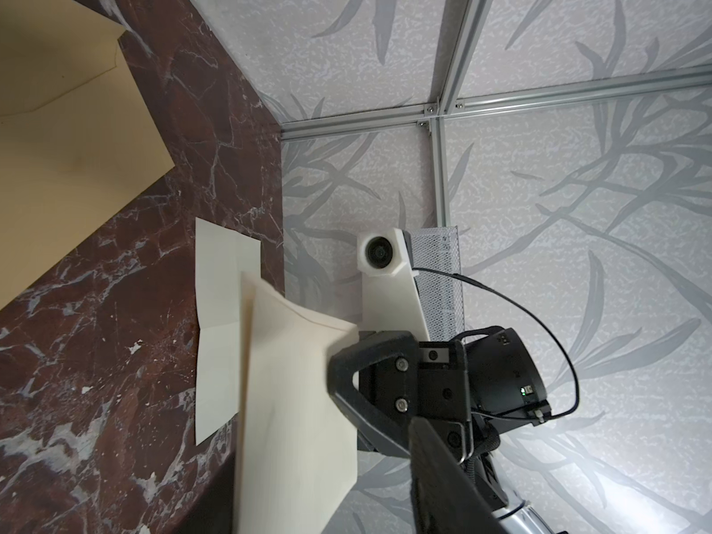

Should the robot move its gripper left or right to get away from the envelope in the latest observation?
right
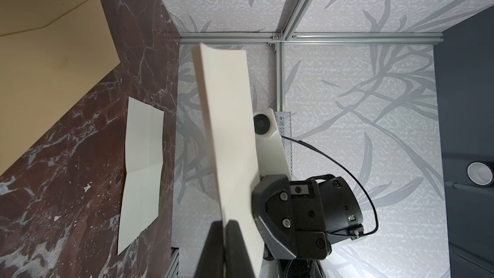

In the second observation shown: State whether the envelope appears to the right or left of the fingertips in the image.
left
